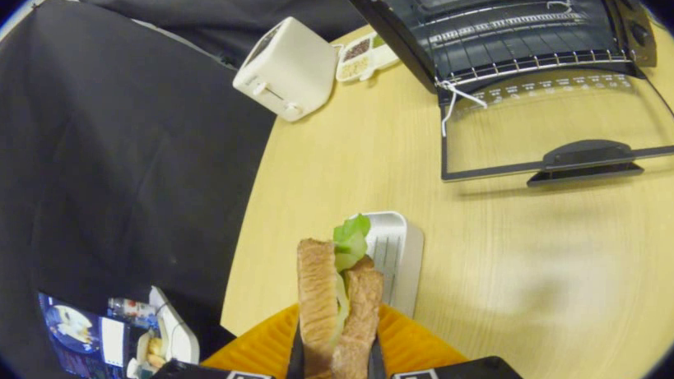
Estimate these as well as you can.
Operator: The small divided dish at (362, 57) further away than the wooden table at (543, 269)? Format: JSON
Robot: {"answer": true}
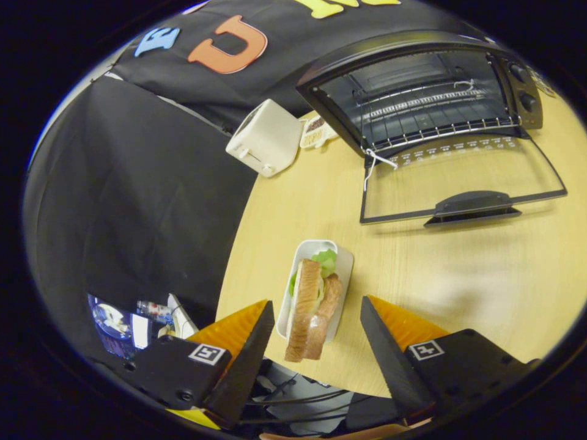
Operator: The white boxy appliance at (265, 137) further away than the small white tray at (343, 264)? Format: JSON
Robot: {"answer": true}
